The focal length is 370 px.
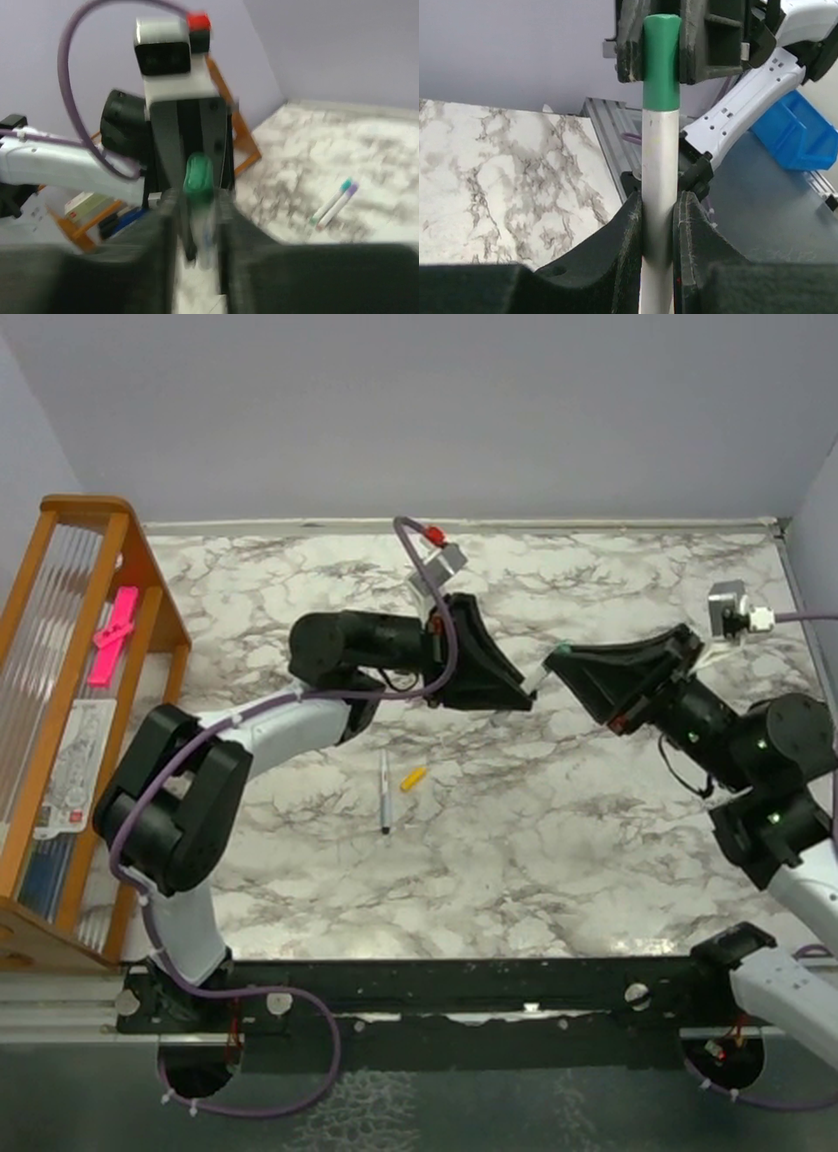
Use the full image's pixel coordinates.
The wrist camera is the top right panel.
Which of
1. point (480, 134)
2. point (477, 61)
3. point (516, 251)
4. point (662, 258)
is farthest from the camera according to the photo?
point (477, 61)

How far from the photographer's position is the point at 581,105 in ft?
2.558

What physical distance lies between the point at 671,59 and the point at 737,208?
0.604 metres

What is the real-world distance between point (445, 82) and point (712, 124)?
1.486ft

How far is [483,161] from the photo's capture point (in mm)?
563

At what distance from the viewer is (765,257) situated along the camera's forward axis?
1.984 feet

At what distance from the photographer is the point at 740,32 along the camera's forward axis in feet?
0.568

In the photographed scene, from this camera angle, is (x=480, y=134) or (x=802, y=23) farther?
(x=480, y=134)

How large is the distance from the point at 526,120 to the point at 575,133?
0.085 m

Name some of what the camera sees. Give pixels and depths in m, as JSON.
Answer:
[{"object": "green cap", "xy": [662, 62], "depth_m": 0.118}, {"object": "blue bin", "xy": [796, 131], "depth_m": 0.802}, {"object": "pen", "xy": [659, 166], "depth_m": 0.124}]

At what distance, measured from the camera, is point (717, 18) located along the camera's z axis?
0.160m

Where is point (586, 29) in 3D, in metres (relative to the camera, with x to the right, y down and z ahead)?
(-0.072, -0.224, 0.668)

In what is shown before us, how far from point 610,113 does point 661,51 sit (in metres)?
0.648

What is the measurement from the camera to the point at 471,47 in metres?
0.633

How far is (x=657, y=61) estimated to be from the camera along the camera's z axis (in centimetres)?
11.9

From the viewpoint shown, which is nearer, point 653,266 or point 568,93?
point 653,266

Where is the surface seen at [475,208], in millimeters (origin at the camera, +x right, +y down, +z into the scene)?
(-190, 65, 498)

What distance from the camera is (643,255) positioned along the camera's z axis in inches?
5.20
